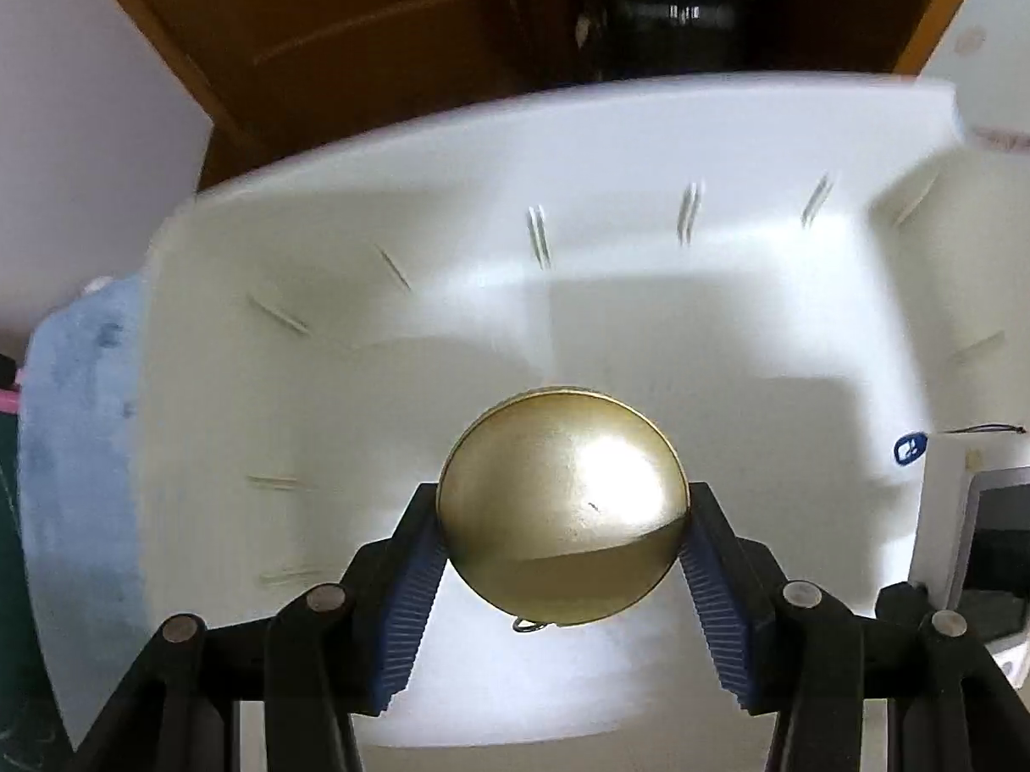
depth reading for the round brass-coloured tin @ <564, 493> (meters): 0.103
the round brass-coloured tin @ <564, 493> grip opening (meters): 0.053
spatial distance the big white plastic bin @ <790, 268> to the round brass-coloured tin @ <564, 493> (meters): 0.151
